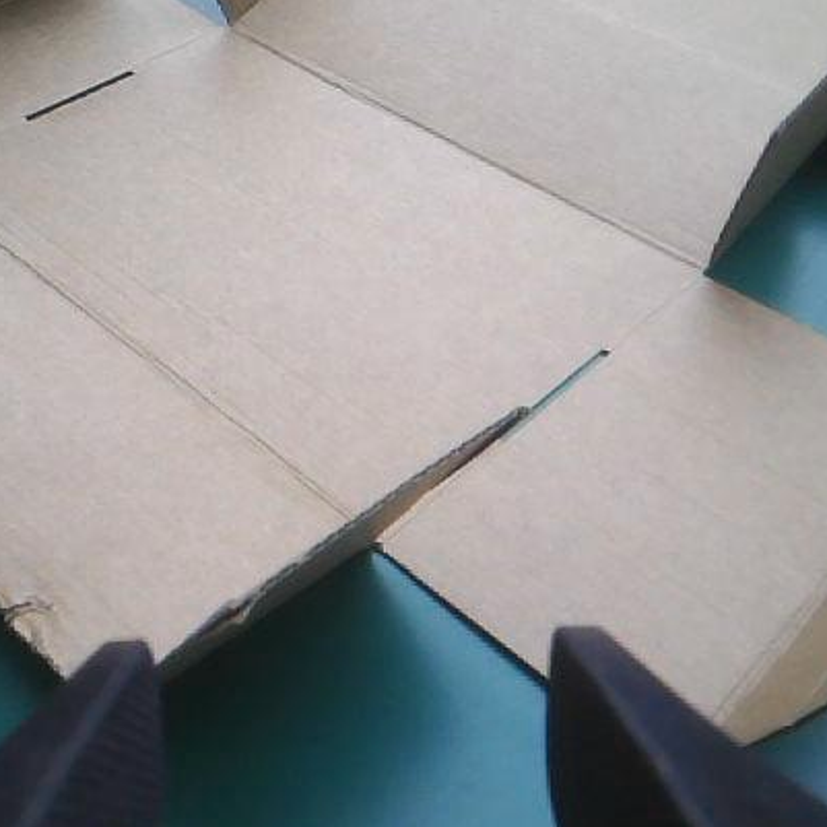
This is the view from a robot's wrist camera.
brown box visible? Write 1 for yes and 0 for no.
1

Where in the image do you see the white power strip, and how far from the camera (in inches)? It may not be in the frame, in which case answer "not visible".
not visible

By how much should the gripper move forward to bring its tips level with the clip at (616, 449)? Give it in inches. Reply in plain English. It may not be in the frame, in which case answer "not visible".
not visible

